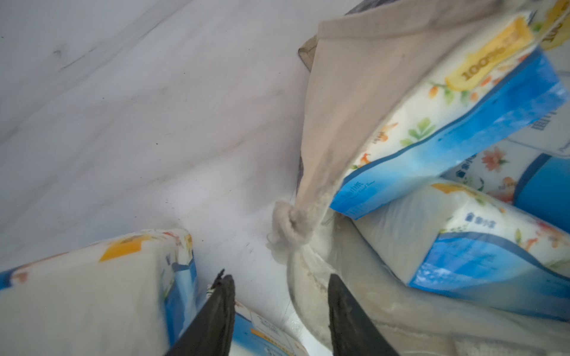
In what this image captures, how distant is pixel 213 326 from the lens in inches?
2.68

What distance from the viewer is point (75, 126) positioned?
7.54 inches

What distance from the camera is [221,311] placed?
0.075 meters

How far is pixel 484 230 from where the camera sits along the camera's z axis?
11.7cm

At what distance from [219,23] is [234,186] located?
0.201 metres

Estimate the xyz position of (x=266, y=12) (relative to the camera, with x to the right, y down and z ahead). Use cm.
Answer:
(-2.2, -21.7, 28.7)

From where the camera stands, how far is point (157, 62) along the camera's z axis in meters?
0.226

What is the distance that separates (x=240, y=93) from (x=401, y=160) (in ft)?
0.662

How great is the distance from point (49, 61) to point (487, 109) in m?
0.344

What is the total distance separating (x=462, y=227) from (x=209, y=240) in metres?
0.210

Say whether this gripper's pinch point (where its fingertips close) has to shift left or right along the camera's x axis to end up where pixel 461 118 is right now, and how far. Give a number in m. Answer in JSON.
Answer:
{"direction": "right", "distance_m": 0.085}

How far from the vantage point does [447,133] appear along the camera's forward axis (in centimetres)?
10.3

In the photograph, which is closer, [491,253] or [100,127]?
[491,253]

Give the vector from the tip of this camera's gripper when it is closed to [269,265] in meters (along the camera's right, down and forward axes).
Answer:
(-0.015, 0.048, 0.134)

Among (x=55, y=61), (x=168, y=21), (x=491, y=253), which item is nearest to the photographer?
(x=491, y=253)

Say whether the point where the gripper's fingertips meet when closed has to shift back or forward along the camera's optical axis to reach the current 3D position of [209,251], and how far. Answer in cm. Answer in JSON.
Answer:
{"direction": "forward", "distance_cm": 11.6}

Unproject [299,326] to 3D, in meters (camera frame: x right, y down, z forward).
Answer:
(0.019, 0.164, 0.229)

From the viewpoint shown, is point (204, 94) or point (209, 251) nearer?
point (209, 251)

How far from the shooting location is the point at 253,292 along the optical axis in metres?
0.219

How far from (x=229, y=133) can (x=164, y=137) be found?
0.068 metres

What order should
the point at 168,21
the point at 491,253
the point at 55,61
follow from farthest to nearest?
the point at 168,21 → the point at 55,61 → the point at 491,253

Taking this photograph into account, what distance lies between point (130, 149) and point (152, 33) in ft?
0.429

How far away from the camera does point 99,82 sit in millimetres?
205

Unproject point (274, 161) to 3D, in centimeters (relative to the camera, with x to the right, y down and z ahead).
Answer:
(-1.0, -1.5, 25.2)

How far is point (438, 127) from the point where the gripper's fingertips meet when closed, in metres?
0.106

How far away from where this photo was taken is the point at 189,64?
23.8cm

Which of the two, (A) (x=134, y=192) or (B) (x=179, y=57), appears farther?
(B) (x=179, y=57)
